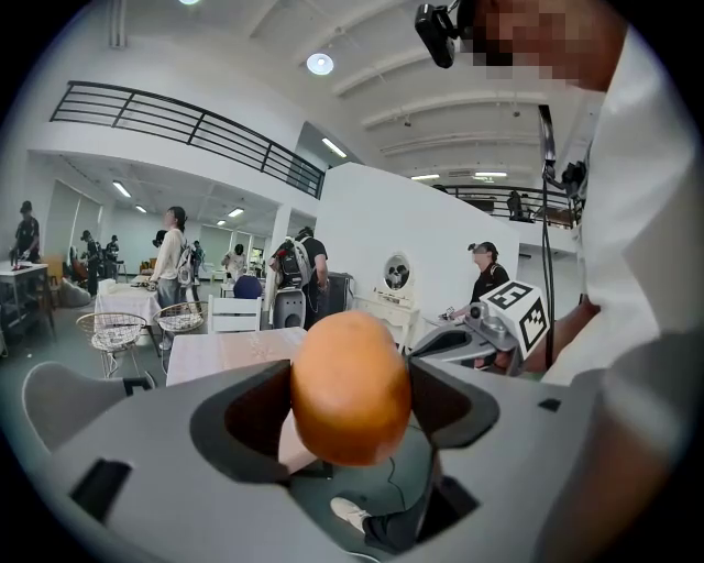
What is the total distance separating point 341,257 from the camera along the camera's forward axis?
3427mm

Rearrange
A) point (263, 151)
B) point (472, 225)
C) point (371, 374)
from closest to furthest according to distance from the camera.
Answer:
1. point (371, 374)
2. point (472, 225)
3. point (263, 151)

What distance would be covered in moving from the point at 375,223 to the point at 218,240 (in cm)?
673.6

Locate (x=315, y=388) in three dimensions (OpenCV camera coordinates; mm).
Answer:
(-17, 51, 69)

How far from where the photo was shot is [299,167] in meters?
3.414

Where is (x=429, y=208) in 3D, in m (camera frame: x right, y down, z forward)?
(1.270, -1.185, 2.456)

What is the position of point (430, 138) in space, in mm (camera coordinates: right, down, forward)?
(2665, -4848, 4289)

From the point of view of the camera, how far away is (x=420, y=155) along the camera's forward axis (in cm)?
550.9

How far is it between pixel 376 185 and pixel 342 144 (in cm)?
274.3

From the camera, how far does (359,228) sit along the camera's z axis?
10.598ft

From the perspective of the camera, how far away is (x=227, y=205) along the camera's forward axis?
12.007ft

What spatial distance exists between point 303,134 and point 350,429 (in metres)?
6.776

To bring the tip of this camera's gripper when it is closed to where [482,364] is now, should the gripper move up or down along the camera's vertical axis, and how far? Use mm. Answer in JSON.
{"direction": "down", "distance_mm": 47}

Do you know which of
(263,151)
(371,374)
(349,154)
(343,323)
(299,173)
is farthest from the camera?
(349,154)

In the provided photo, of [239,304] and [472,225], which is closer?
[239,304]

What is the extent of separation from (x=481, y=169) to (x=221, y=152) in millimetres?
7934

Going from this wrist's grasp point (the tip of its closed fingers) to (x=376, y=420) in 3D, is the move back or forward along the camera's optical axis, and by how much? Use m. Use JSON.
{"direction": "back", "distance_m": 0.047}

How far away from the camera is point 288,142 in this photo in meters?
3.173

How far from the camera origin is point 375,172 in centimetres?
308.5

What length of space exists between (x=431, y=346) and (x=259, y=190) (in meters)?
3.759

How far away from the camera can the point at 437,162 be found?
18.125 feet

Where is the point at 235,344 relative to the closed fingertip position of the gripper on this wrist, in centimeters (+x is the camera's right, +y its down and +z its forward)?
(-53.7, 24.1, 52.9)

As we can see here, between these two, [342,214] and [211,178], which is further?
[342,214]

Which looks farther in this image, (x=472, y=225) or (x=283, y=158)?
(x=283, y=158)

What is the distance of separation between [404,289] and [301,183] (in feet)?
11.153

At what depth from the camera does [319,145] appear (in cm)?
505.7

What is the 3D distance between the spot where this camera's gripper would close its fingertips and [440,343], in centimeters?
16.8
